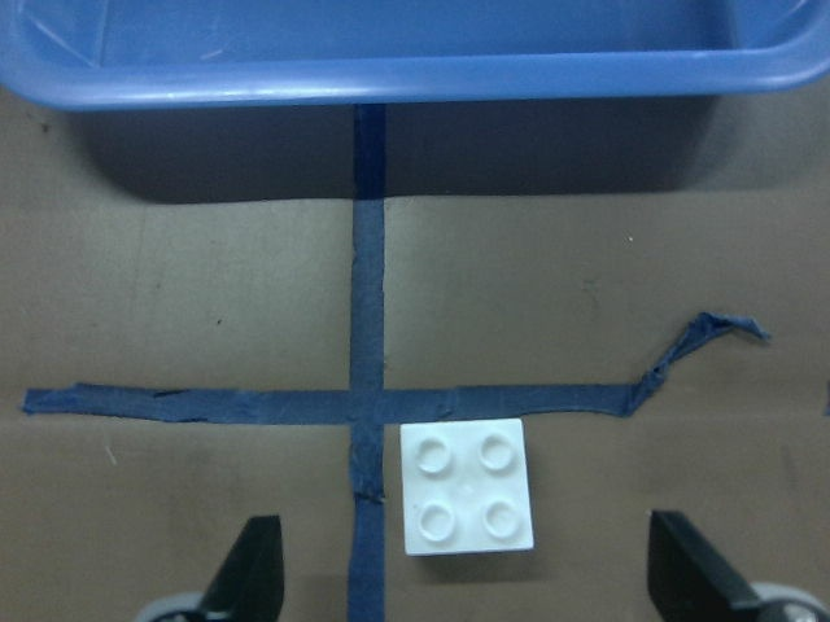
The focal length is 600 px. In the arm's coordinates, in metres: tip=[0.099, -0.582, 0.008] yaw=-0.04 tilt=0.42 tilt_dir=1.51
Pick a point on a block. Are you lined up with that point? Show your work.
Block: pixel (462, 467)
Where the gripper would land: (462, 528)
Error right in the picture ≈ 0.000 m
Error up in the picture ≈ 0.015 m
Picture right, in the arm's axes = (cos(yaw), sin(yaw)) = (cos(-0.04), sin(-0.04)) = (0.999, -0.040)
Picture up, in the arm's axes = (-sin(yaw), cos(yaw)) = (0.040, 0.999)
Move = error right · picture right + error up · picture up = 0.000 · (0.999, -0.040) + 0.015 · (0.040, 0.999) = (0.001, 0.015) m
Target = tip + move = (0.099, -0.582) + (0.001, 0.015) = (0.100, -0.567) m
Length of the move = √(0.001² + 0.015²) = 0.015 m
Lined up (within 0.02 m)? 0.015 < 0.02, so yes
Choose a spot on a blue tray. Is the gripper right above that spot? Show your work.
Blue tray: pixel (82, 55)
Where the gripper would land: (462, 528)
Error right in the picture ≈ -0.121 m
Error up in the picture ≈ 0.150 m
Picture right, in the arm's axes = (cos(yaw), sin(yaw)) = (cos(-0.04), sin(-0.04)) = (0.999, -0.040)
Picture up, in the arm's axes = (-sin(yaw), cos(yaw)) = (0.040, 0.999)
Move = error right · picture right + error up · picture up = -0.121 · (0.999, -0.040) + 0.150 · (0.040, 0.999) = (-0.115, 0.155) m
Target = tip + move = (0.099, -0.582) + (-0.115, 0.155) = (-0.016, -0.427) m
Length of the move = √((-0.115)² + 0.155²) = 0.193 m
Lined up (within 0.02 m)? 0.193 ≥ 0.02, so no
